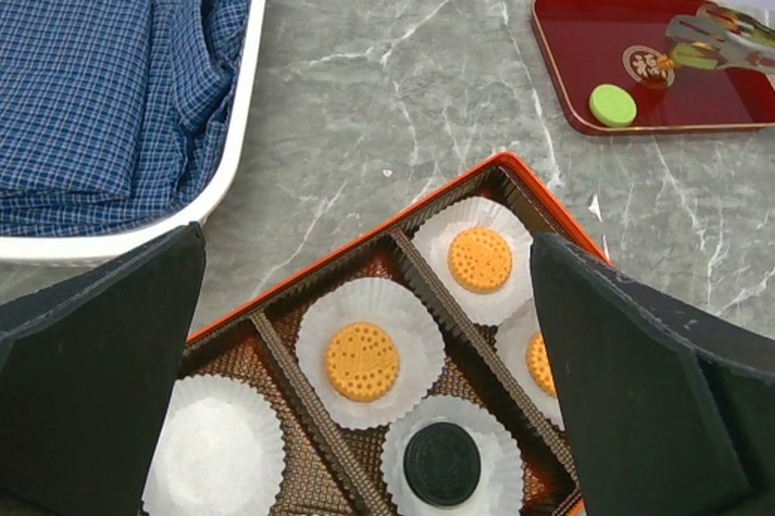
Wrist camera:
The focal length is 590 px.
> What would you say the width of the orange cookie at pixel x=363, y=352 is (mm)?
roughly 47 mm
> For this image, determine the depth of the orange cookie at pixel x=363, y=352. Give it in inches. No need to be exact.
roughly 15 in
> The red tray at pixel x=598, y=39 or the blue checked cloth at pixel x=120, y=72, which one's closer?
the blue checked cloth
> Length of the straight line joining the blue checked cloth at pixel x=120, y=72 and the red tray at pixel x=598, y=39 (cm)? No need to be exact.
roughly 44 cm
